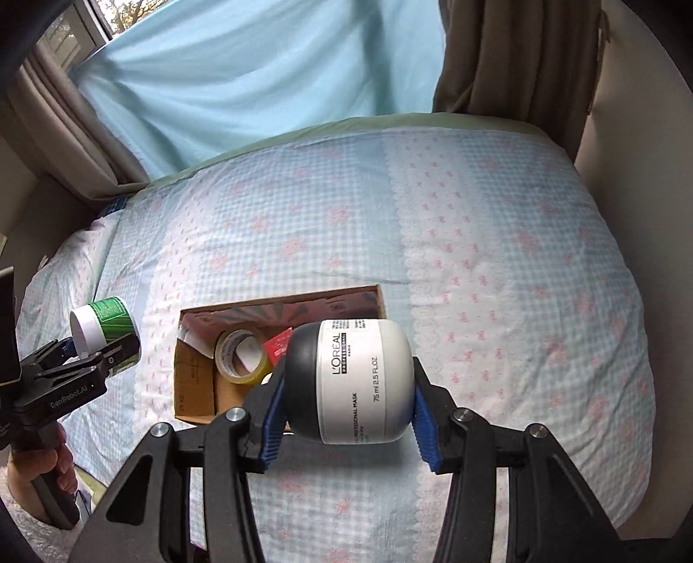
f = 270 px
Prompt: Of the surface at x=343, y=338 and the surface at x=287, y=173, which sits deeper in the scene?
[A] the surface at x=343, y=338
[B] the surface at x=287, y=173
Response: [B] the surface at x=287, y=173

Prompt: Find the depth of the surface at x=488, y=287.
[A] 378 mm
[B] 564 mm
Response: [A] 378 mm

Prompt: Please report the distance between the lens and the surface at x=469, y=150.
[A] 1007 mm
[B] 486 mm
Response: [B] 486 mm

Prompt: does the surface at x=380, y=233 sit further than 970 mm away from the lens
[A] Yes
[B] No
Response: [B] No

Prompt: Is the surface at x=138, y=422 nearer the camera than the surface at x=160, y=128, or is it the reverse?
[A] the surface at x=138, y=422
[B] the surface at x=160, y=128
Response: [A] the surface at x=138, y=422

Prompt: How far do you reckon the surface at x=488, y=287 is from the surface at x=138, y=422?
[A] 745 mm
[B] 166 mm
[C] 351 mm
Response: [A] 745 mm

